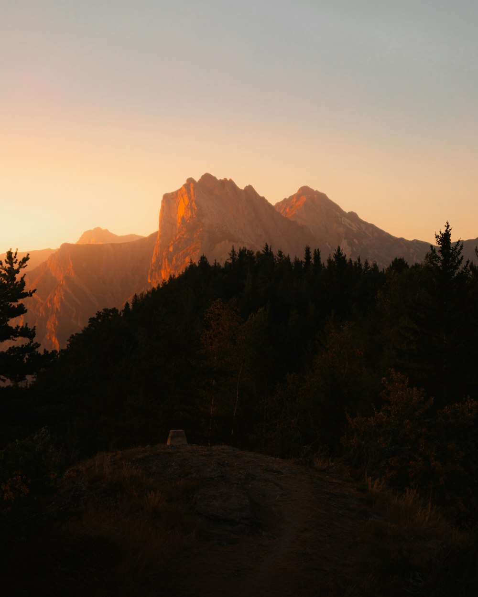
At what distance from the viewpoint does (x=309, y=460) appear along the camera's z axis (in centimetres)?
1683

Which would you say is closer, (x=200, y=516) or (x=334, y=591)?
(x=334, y=591)

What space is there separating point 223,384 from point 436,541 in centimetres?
2596

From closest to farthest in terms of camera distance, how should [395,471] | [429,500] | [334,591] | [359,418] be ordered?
[334,591]
[429,500]
[395,471]
[359,418]

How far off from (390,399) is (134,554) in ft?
48.2

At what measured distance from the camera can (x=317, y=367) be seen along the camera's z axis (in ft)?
127

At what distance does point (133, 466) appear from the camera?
1322cm

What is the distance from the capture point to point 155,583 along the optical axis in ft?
25.4

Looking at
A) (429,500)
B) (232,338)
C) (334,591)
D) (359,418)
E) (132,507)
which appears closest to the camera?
(334,591)

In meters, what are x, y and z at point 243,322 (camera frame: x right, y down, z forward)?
(0.41, 2.40, 45.59)

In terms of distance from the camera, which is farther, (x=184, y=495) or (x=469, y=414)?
(x=469, y=414)

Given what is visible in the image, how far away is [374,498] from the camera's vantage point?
42.4 feet

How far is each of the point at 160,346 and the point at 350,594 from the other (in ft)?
79.1

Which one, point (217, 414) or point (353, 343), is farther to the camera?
point (353, 343)

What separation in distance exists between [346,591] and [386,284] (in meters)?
63.9

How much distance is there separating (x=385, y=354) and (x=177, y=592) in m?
36.8

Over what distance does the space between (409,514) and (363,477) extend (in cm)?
411

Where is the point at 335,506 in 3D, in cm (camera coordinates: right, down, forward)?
(256, 552, 1193)

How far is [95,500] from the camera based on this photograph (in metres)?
10.8

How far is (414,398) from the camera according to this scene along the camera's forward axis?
62.1ft

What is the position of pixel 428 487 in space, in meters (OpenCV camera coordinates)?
(6.89, 6.91, 16.36)

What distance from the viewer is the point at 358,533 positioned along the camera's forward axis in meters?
10.5

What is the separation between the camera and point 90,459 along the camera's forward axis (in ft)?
47.6
